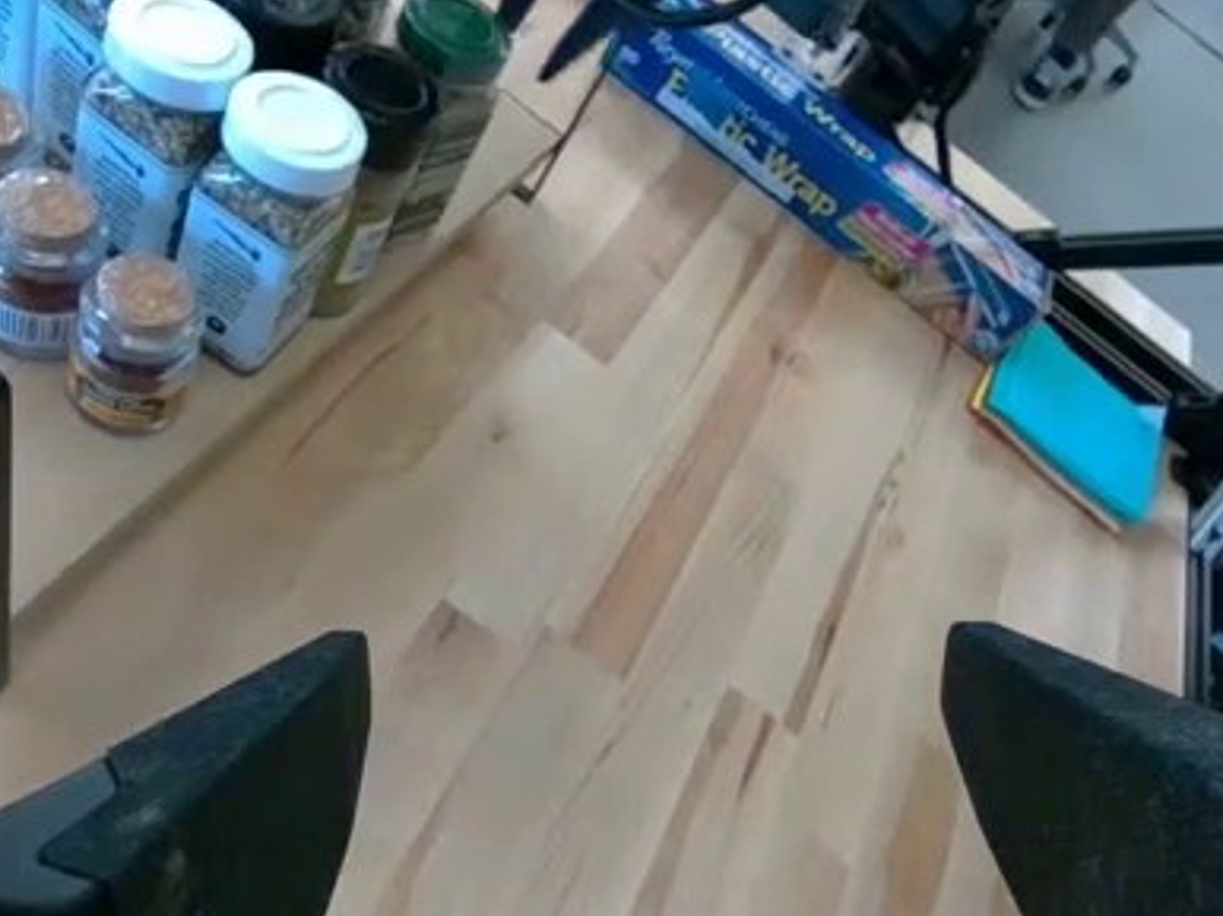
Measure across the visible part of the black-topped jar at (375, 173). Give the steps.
Actual size: about 8.7 cm
Opposite edges: (372, 270), (381, 48)
Apparent size = sqrt((381 - 372)^2 + (270 - 48)^2) = 222 px
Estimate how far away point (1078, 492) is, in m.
0.691
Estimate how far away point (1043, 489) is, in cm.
69.0
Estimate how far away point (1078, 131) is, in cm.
326.1
